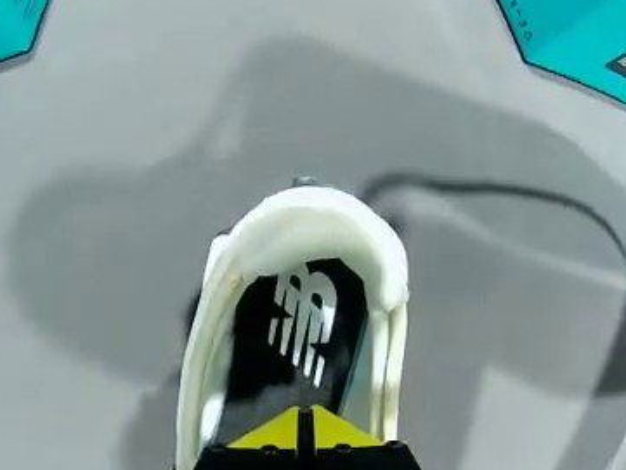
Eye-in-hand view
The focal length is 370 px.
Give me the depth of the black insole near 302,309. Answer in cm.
Looks like 16.3 cm.
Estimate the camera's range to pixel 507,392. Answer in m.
It's 0.222 m away.
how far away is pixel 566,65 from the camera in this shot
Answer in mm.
I'd say 263 mm.
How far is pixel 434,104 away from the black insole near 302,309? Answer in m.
Around 0.175 m.
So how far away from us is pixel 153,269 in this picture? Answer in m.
Maybe 0.191 m.
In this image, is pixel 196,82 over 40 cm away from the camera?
No
